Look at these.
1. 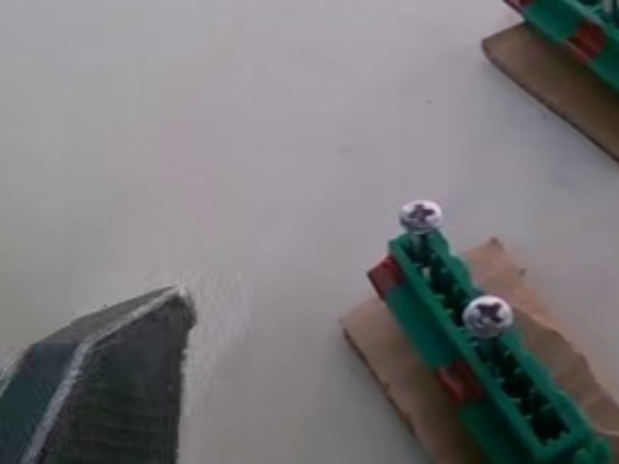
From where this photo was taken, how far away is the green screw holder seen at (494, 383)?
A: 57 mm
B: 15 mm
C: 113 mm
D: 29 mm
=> C
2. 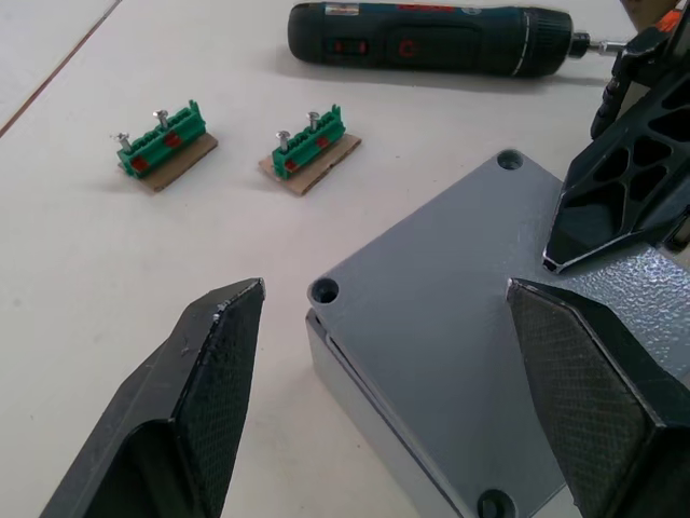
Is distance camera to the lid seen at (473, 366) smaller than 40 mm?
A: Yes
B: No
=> B
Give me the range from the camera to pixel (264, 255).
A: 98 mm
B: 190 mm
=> B
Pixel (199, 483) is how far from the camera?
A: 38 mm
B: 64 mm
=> B
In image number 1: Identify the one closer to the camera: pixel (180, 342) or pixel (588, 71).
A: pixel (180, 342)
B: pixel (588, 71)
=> A
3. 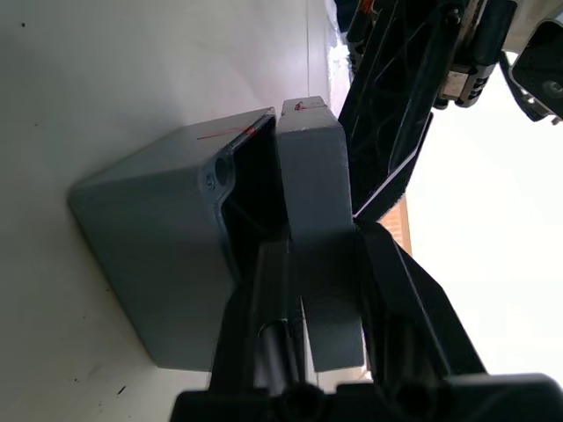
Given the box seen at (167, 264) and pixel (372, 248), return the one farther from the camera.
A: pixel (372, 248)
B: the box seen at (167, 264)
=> B
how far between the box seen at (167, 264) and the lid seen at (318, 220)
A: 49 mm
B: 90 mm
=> A
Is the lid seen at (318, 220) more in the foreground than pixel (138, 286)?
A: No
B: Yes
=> B
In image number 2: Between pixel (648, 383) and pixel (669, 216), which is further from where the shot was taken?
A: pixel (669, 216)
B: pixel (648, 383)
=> A
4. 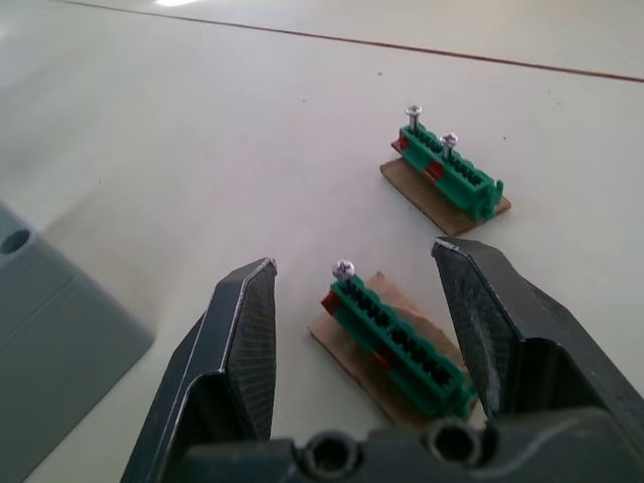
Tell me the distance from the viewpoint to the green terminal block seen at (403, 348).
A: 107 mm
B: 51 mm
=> A
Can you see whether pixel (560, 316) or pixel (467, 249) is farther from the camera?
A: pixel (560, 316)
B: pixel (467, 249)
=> B
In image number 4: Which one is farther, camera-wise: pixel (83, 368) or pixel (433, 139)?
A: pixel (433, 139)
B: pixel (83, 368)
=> A
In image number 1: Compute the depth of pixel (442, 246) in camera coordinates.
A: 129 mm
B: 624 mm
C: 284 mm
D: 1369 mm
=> A
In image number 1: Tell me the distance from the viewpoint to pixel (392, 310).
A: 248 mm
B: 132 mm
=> B
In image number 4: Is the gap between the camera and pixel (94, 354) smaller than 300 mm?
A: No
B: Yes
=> B
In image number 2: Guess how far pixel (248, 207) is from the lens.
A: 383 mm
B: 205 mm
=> B
